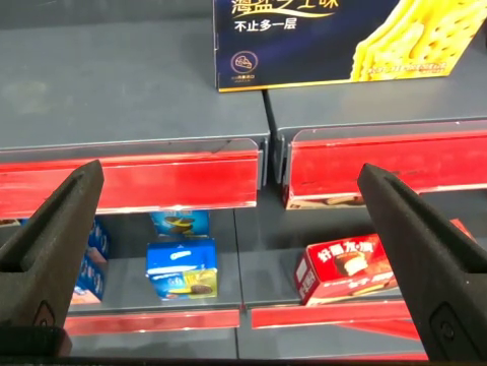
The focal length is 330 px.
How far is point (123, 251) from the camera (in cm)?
58.8
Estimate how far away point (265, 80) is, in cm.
21.9
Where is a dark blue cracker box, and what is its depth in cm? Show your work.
Location: (181, 260)
Edge pixels: (146, 271), (216, 268)
Size in the image = sqrt((216 - 146)^2 + (271 - 268)^2) = 70 px
Real size: about 9.5 cm
Distance from the camera = focal length * real size / size in the image = 330 * 9.5 / 70 = 44.8 cm
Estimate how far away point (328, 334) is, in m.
0.582
